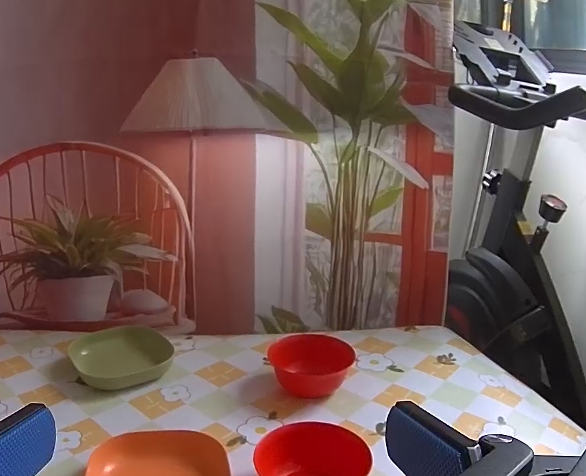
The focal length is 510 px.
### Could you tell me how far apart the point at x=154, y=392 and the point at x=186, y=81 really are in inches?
roughly 19.3 inches

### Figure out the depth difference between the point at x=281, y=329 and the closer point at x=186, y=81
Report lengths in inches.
roughly 7.0 inches

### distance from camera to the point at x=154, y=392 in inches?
roughly 25.4 inches

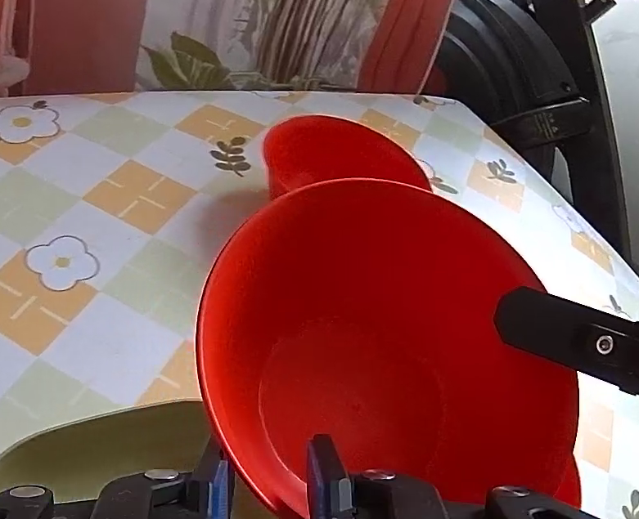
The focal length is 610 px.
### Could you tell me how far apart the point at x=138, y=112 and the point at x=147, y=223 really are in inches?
roughly 5.1 inches

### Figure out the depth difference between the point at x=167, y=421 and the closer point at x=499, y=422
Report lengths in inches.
roughly 2.3 inches

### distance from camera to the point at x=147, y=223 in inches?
roughly 14.7 inches

